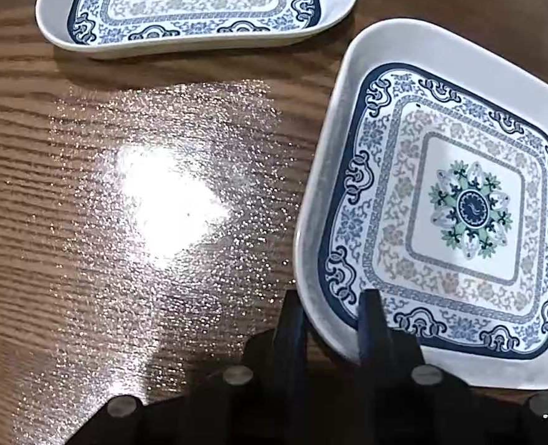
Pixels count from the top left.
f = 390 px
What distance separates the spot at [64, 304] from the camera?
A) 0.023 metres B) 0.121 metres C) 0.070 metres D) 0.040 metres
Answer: B) 0.121 metres
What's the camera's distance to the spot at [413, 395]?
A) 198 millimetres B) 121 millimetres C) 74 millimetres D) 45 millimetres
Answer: C) 74 millimetres
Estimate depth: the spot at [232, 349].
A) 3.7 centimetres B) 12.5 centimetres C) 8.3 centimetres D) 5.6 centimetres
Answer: B) 12.5 centimetres
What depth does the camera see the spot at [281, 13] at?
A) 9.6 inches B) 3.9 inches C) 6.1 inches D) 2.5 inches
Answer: C) 6.1 inches
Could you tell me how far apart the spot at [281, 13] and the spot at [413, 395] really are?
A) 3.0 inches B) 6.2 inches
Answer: B) 6.2 inches
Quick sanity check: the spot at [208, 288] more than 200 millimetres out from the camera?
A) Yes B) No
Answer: B) No
